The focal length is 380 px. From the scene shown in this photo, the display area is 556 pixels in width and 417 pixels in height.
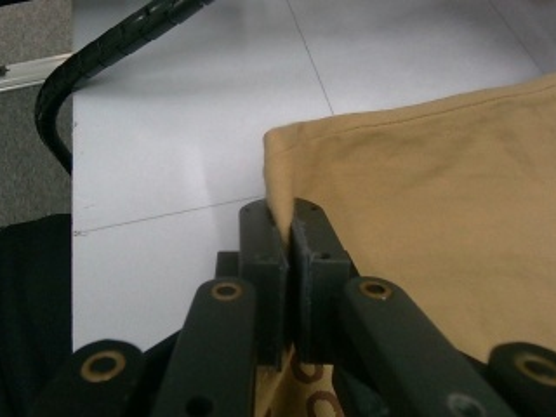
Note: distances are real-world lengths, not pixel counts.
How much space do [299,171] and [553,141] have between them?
0.094m

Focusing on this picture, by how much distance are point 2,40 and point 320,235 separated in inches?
52.57

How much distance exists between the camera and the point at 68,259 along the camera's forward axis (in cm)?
23.1

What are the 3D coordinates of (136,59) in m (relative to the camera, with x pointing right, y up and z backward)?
(-0.065, 0.068, -0.166)

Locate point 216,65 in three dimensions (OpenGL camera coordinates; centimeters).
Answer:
(-2.8, 6.4, -16.7)

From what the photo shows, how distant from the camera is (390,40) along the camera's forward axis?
17.8 cm

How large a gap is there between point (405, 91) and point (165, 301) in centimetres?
12.9

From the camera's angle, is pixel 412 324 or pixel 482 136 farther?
pixel 482 136

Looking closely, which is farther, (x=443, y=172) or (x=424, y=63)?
(x=424, y=63)

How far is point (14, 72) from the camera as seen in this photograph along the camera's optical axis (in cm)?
96.1

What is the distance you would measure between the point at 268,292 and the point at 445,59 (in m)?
0.147

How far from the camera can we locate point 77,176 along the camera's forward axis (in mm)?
140

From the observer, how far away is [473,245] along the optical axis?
0.394ft

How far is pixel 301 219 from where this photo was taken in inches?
3.80

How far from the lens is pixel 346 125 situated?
151 mm

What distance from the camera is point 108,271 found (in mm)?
125

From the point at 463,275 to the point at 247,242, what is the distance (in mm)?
66

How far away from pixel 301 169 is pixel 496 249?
0.066 m

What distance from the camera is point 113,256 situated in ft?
0.419

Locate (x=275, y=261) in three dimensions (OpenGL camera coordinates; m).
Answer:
(-0.001, -0.011, -0.079)

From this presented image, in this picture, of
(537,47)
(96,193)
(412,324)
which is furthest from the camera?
(537,47)

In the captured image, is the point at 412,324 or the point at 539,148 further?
the point at 539,148

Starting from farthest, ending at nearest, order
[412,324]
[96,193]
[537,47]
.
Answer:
[537,47]
[96,193]
[412,324]
